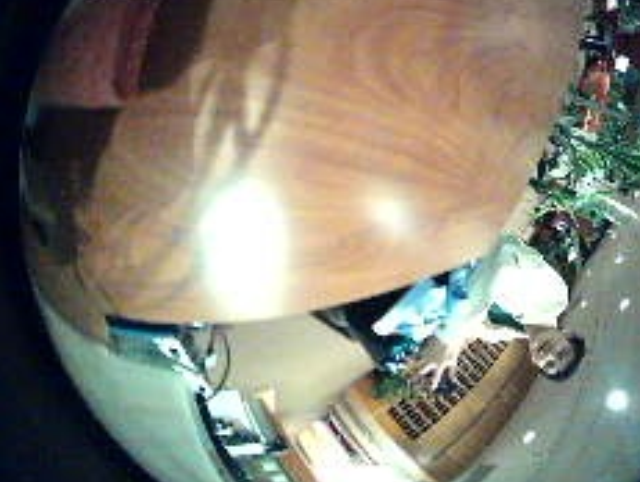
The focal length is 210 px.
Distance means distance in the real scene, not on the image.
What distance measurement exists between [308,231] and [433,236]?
12.4cm

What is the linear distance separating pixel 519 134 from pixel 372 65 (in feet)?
0.667

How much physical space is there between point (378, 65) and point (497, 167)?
179 mm

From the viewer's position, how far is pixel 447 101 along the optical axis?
8.5 centimetres

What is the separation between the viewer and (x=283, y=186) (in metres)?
0.093

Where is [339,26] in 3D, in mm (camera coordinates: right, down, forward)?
(0, -78, 52)

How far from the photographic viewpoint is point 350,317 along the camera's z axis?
55.7 cm

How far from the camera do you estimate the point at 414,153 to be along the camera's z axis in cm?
10.4

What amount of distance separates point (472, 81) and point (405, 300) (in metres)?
0.411

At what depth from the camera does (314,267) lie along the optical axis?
0.136 meters

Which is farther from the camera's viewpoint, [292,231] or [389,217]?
[389,217]

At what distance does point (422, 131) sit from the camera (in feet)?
0.313

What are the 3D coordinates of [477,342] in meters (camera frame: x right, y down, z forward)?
(3.422, 2.701, 3.924)

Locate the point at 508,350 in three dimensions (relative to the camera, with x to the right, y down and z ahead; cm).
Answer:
(393.2, 294.1, 338.4)

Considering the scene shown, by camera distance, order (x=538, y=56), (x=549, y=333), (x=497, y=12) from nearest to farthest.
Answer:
1. (x=497, y=12)
2. (x=538, y=56)
3. (x=549, y=333)

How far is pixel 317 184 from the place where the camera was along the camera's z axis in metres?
0.098

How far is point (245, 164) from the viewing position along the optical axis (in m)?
0.081

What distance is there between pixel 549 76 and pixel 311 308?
14.24 inches

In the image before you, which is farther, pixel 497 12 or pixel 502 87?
pixel 502 87

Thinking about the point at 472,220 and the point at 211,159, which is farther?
the point at 472,220

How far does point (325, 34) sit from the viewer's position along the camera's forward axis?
5.4 cm

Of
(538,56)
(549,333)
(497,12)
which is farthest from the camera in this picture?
(549,333)

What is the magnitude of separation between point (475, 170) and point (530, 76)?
12.1cm
